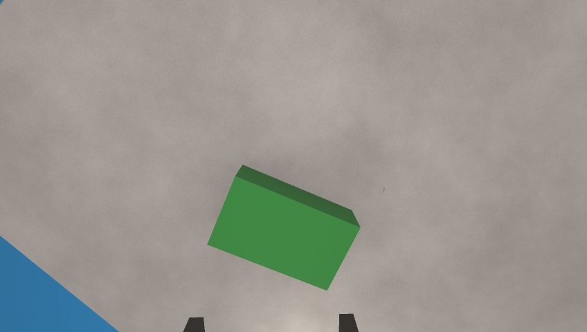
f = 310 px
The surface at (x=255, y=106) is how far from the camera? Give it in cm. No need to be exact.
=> Close to 17 cm.
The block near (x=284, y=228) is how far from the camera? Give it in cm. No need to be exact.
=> Close to 17 cm.
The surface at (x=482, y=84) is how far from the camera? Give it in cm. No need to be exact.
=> Close to 17 cm.
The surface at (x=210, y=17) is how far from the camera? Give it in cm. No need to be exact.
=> Close to 16 cm.
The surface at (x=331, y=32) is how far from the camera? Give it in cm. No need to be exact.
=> Close to 17 cm.
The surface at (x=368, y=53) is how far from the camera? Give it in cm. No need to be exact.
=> Close to 17 cm.
